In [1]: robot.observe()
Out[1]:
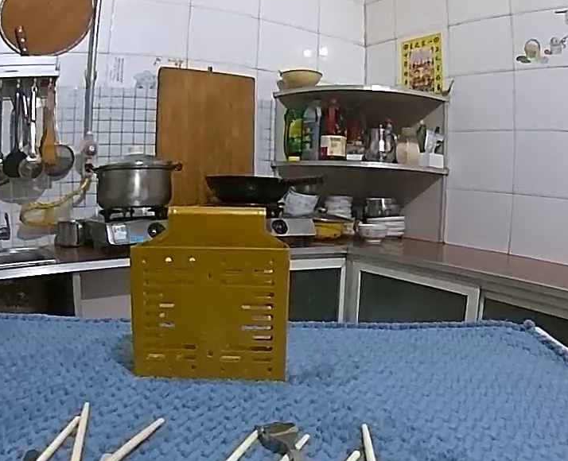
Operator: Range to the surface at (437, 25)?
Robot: 6.6 ft
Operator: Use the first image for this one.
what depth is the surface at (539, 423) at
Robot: 1.2 ft
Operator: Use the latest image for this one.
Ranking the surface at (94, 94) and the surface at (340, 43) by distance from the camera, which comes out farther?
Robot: the surface at (340, 43)
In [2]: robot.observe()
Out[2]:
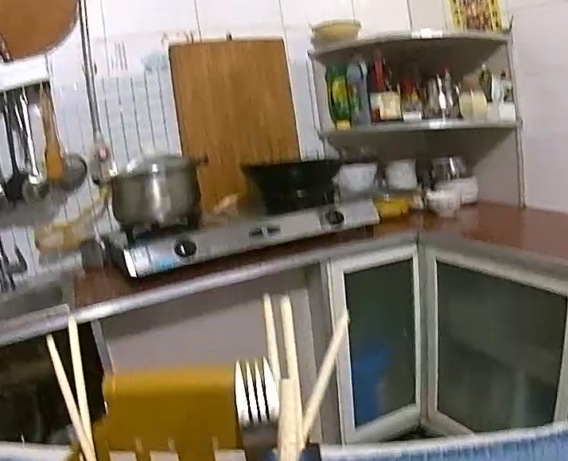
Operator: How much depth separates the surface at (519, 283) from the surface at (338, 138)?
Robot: 2.6 ft
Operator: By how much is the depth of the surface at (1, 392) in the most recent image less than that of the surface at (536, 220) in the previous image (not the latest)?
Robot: 2.2 ft
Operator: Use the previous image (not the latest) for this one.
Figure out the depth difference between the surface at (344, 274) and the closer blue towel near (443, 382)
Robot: 3.9 ft
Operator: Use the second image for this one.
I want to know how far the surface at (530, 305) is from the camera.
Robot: 3.4 ft
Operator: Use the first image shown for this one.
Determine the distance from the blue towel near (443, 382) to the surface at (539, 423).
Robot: 0.4 ft
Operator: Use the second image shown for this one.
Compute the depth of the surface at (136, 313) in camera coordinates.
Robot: 3.6 ft
